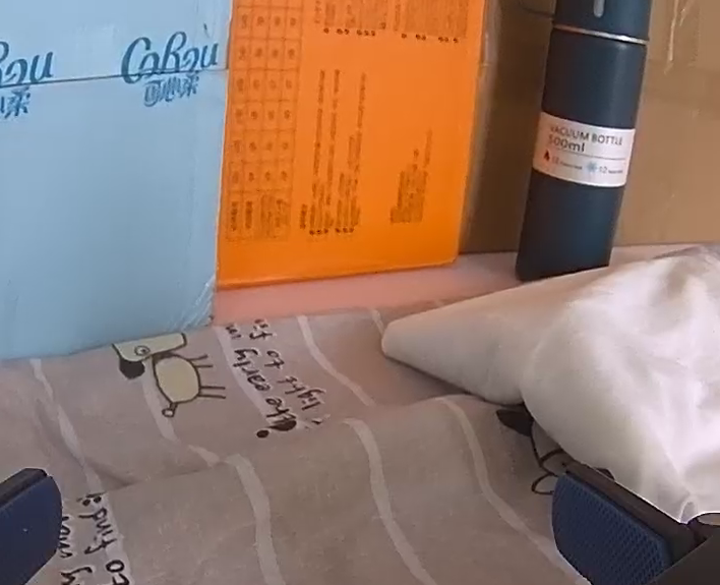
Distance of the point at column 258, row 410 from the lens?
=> approx. 0.327 meters
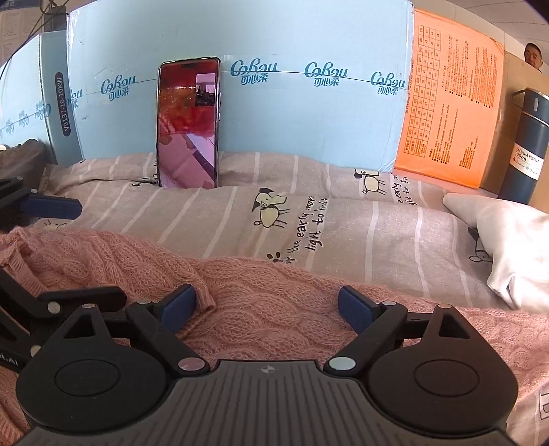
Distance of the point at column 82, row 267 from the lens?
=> approx. 0.144 meters
